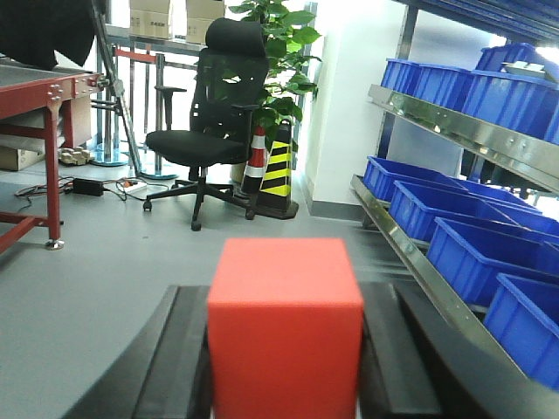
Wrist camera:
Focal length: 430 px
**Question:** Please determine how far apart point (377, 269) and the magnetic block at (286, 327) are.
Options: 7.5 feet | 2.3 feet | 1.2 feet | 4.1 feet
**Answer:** 7.5 feet

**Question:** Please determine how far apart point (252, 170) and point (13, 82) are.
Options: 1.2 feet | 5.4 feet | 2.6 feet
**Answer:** 5.4 feet

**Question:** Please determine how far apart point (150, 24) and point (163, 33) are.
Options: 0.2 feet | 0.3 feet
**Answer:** 0.3 feet

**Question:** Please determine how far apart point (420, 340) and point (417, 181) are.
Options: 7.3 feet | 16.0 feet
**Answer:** 7.3 feet

